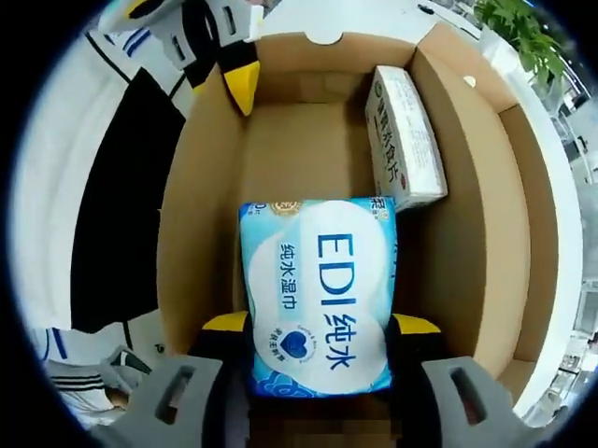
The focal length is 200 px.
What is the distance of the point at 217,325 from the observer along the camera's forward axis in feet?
0.270

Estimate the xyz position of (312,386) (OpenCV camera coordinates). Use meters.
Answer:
(-0.001, 0.088, 0.084)

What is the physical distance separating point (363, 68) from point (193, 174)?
0.156 meters

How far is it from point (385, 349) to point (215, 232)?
0.427 ft

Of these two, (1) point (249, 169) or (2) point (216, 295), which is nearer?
(2) point (216, 295)

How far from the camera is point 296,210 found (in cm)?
10.5

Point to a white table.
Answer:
(347,19)

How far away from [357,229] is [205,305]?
0.105 meters

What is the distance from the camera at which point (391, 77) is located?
0.112 meters

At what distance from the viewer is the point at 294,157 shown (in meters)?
0.170

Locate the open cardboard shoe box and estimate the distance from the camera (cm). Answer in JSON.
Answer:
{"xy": [201, 187], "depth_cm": 10.5}

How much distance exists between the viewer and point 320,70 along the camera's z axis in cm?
13.0

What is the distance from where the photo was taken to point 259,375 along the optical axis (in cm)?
8.7

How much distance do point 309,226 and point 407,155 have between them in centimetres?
7.1

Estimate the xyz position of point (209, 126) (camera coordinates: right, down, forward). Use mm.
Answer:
(-69, -68, 105)

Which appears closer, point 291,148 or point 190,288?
point 190,288

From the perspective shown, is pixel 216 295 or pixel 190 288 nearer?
pixel 190 288

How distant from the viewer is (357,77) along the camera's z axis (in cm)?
13.6

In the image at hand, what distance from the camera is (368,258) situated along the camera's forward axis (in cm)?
9.9
